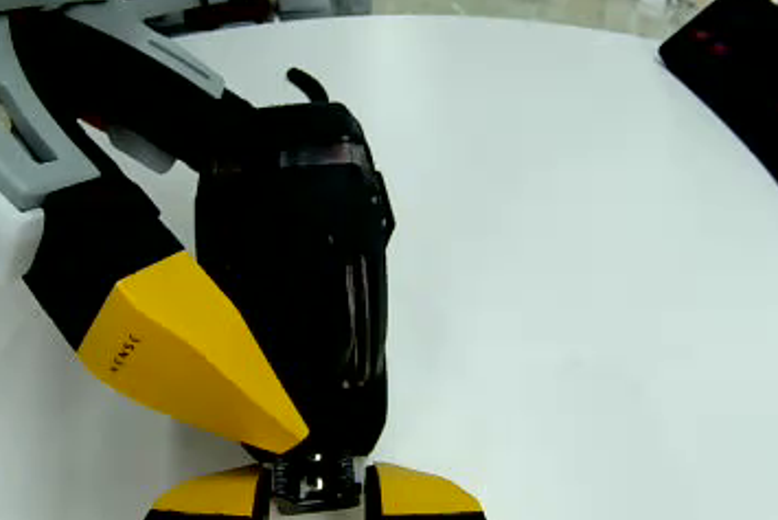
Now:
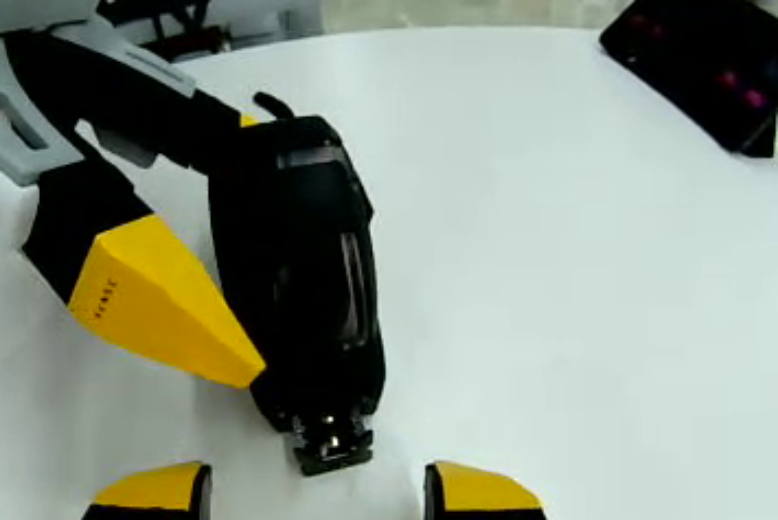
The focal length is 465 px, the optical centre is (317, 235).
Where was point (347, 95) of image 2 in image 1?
[389, 77]
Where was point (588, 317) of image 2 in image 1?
[621, 360]
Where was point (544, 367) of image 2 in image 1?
[566, 413]
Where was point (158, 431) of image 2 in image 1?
[135, 431]
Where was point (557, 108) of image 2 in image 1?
[610, 119]
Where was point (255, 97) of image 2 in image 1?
[288, 73]
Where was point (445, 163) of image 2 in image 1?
[485, 166]
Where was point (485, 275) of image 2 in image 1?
[515, 299]
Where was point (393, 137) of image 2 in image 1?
[431, 130]
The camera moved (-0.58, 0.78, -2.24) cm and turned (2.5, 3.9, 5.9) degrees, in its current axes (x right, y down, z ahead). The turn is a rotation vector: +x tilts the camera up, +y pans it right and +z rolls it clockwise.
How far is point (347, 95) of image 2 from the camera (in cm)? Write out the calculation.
Match in image 1: (389, 77)
Lens distortion: small
With the camera's turn undone = (389, 77) rotated by (-2.5, -3.9, -5.9) degrees = (341, 96)
Parallax in x = 341 - 347 = -6 px, too small to triangulate
Estimated depth ≈ 35.1 cm
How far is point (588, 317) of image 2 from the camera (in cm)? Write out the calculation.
Match in image 1: (621, 360)
Lens distortion: too large to triangulate
Estimated depth ≈ 17.8 cm
